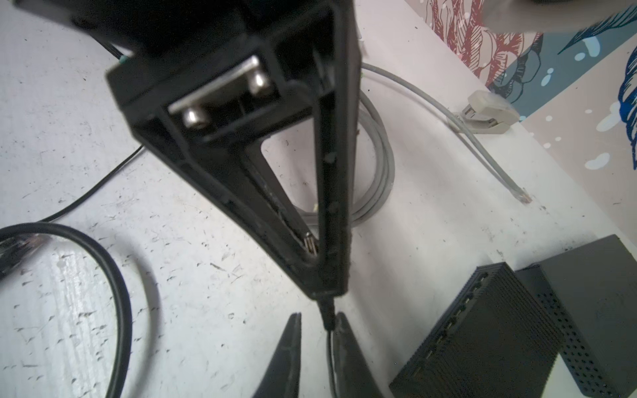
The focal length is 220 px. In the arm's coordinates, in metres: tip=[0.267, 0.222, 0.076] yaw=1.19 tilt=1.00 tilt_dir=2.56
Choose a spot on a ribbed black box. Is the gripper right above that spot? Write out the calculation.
Ribbed black box: pixel (487, 353)
Going straight down, the gripper lands at: (285, 324)
Offset right in the image ≈ 0.140 m
Offset up in the image ≈ -0.018 m
Image right, in the arm's axes = (cos(yaw), sin(yaw)) = (cos(1.19), sin(1.19)) = (0.372, 0.928)
Image up, in the arm's axes = (-sin(yaw), cos(yaw)) = (-0.928, 0.372)
Move = offset right × image right + offset up × image up = 0.140 × (0.372, 0.928) + (-0.018) × (-0.928, 0.372) = (0.069, 0.123) m
Target = tip + move = (0.267, 0.222) + (0.069, 0.123) = (0.336, 0.345) m
Length of the move = √(0.069² + 0.123²) = 0.141 m
Lined up (within 0.02 m)? 0.141 ≥ 0.02, so no
